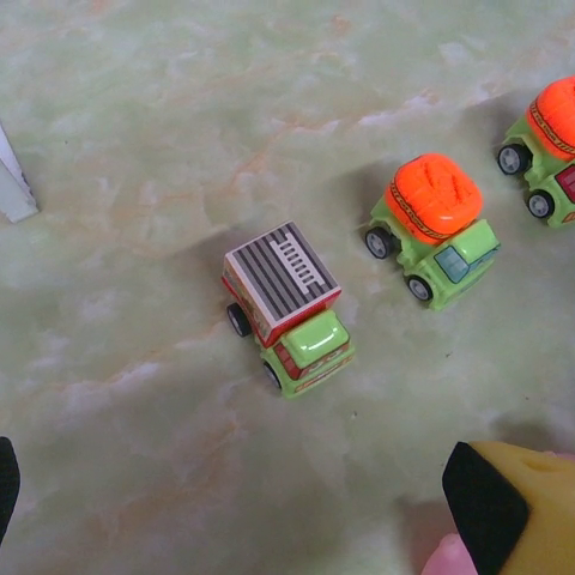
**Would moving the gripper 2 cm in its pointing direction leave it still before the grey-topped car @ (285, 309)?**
Yes

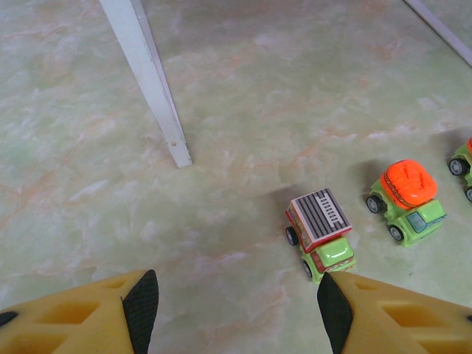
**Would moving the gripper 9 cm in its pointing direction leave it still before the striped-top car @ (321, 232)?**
No

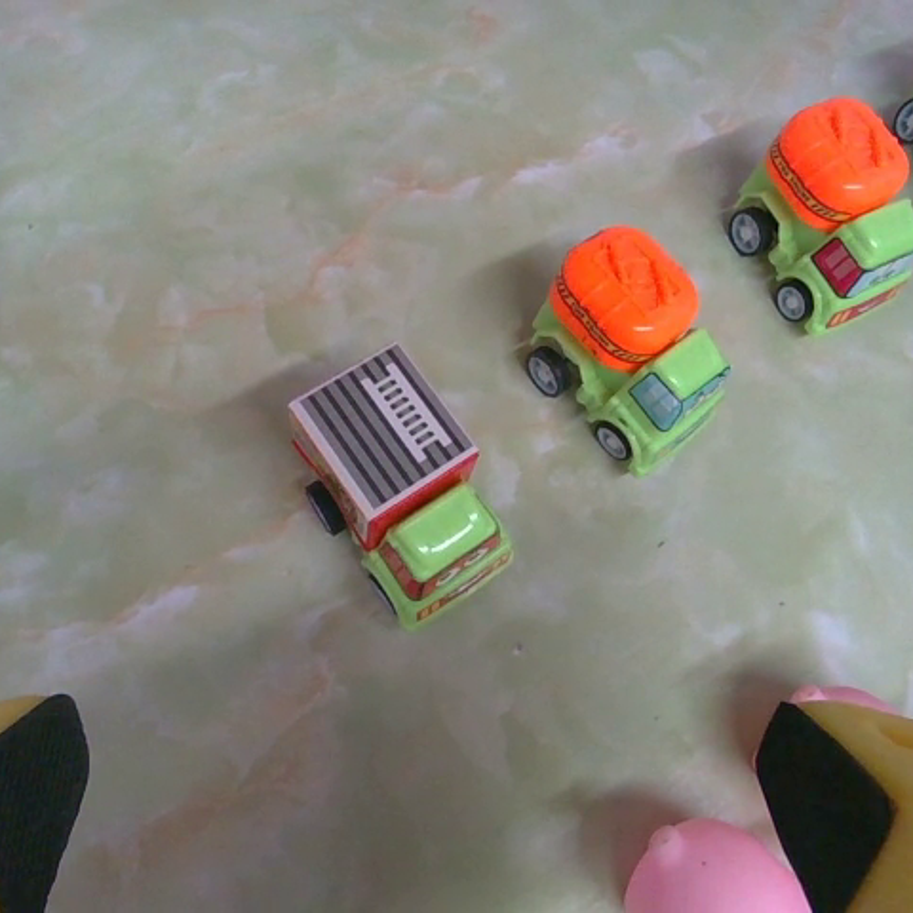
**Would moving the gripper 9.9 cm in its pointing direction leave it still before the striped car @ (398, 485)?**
No

